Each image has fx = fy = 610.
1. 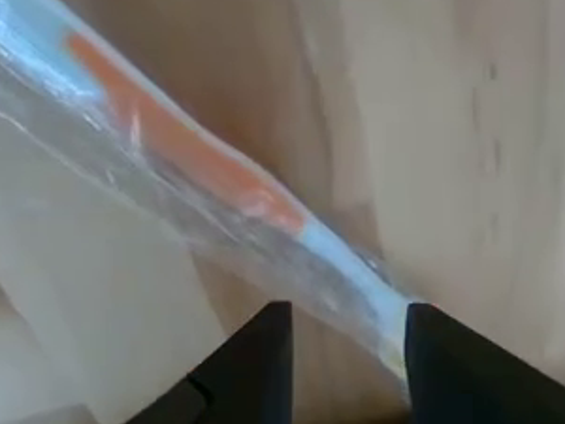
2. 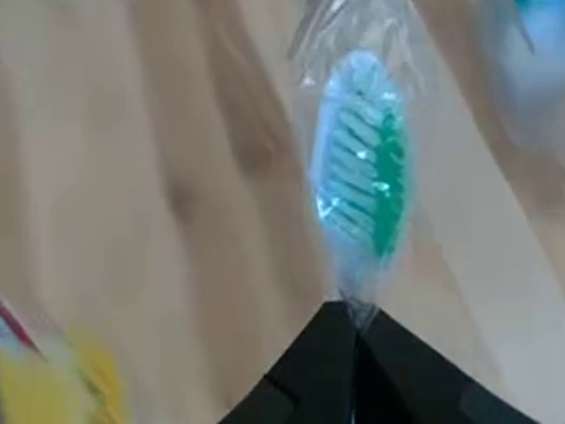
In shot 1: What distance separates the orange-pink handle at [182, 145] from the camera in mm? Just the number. 124
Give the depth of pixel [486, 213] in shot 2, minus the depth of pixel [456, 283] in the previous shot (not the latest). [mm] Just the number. 151
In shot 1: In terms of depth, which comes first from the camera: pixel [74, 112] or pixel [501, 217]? pixel [74, 112]
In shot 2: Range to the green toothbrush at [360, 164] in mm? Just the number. 100
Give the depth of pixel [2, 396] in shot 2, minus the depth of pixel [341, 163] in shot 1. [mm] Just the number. 71
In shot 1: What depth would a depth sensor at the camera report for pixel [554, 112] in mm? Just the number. 130
